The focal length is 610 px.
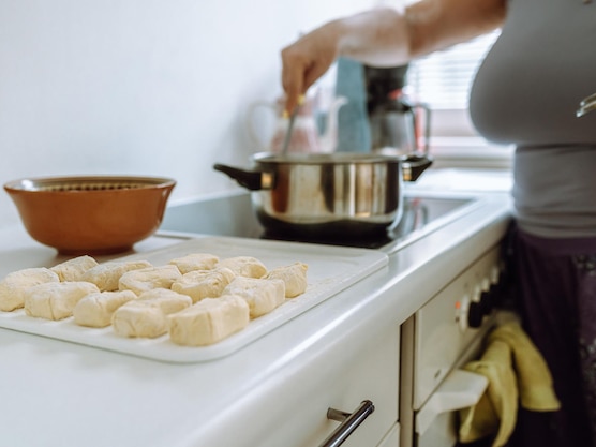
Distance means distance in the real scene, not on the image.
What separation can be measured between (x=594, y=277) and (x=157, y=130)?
75 cm

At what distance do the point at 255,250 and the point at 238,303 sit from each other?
287 mm

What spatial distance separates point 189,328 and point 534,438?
2.45ft

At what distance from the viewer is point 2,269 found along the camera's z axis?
0.63 m

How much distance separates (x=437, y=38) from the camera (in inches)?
45.3

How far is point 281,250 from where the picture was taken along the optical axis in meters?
0.70

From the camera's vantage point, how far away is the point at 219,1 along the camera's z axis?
1.23 metres

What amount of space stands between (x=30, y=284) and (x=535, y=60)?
2.24 ft

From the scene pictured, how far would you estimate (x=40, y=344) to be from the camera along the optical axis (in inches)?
16.5

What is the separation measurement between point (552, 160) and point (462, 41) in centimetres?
37

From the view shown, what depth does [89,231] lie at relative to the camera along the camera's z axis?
0.66 metres

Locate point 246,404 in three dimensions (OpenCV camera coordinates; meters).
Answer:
(-0.03, 0.10, 0.34)

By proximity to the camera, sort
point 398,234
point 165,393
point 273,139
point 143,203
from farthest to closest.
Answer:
point 273,139 → point 398,234 → point 143,203 → point 165,393

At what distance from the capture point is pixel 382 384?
588 millimetres

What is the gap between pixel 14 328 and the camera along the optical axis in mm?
442

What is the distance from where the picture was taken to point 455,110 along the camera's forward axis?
6.94 ft

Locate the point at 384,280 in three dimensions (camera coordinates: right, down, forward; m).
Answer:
(0.08, 0.05, 0.57)

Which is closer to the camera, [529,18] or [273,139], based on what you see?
[529,18]

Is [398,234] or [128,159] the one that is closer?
[398,234]

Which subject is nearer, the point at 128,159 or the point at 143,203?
the point at 143,203

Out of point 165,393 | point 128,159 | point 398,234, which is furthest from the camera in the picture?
point 128,159

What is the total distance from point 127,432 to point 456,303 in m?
0.59

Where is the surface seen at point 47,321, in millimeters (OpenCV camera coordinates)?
(-184, 72, 444)
